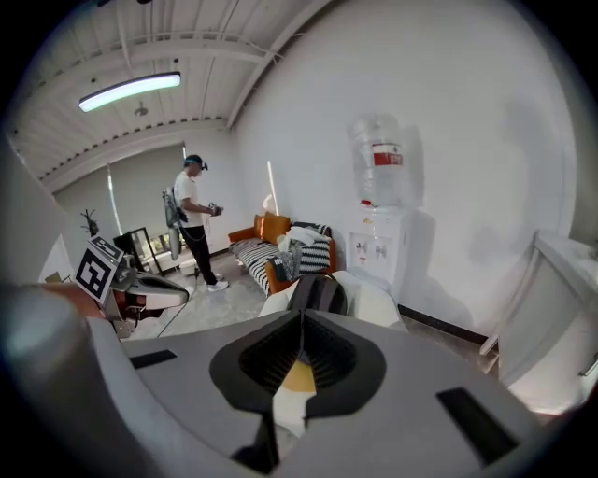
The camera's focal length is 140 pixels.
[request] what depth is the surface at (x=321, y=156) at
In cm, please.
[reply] 108.7 centimetres
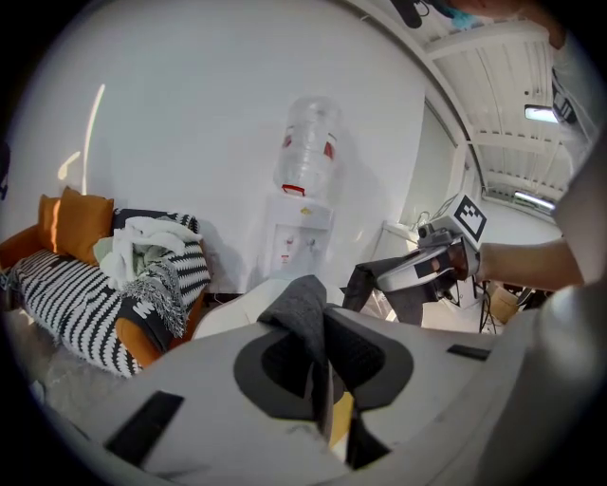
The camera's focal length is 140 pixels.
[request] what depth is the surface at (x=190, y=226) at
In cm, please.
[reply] 63.7 centimetres
